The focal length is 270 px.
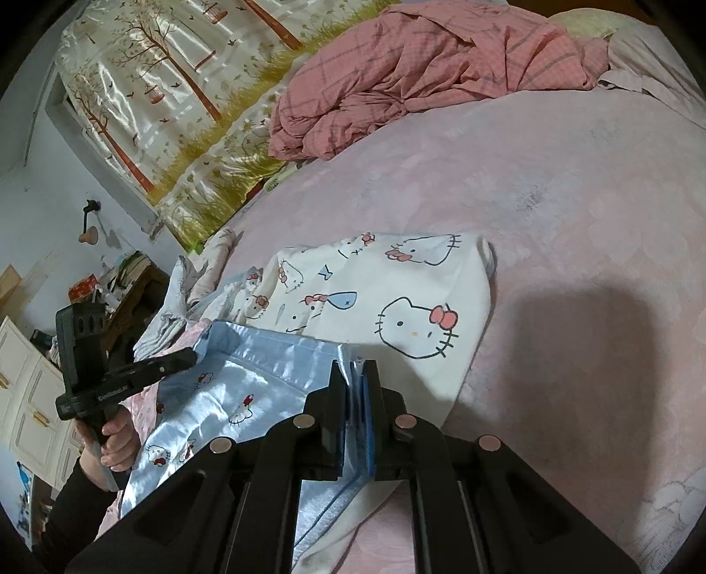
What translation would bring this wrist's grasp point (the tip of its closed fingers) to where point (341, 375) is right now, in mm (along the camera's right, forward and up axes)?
(-6, -19, 4)

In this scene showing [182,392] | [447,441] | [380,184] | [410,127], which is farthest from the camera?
[410,127]

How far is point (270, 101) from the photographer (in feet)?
2.695

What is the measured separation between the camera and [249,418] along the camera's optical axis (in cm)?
18.0

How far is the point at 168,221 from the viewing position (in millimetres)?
1090

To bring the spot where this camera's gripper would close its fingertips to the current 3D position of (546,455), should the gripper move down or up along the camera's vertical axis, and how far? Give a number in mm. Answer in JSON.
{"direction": "down", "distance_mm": 19}

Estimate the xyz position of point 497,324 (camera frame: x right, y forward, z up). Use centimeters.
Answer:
(6.7, 11.3, -1.2)

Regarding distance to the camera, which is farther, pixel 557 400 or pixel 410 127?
pixel 410 127

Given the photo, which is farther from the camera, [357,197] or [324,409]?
[357,197]

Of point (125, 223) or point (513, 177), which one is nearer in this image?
point (513, 177)

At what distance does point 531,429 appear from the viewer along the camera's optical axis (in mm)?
75

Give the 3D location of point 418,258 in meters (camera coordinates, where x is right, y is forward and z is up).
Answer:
(0.041, 0.165, 0.024)

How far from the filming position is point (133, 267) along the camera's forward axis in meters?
1.316

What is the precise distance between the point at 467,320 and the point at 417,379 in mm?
35

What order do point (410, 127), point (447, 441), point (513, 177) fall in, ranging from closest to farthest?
1. point (447, 441)
2. point (513, 177)
3. point (410, 127)

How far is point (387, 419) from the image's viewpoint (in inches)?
3.23

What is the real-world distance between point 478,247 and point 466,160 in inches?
5.95

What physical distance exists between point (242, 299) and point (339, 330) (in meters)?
0.227

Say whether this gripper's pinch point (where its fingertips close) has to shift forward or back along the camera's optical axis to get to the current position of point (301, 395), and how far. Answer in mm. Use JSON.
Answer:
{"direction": "forward", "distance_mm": 33}

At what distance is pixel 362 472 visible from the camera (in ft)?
0.330

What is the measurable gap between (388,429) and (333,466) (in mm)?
21

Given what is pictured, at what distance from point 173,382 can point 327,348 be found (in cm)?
20.9

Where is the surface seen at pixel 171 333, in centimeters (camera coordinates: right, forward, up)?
(-37.5, 47.1, -7.4)

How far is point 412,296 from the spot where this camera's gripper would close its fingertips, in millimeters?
54

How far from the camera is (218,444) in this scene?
65mm

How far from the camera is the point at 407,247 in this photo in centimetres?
18.3

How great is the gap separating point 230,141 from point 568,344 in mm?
1252
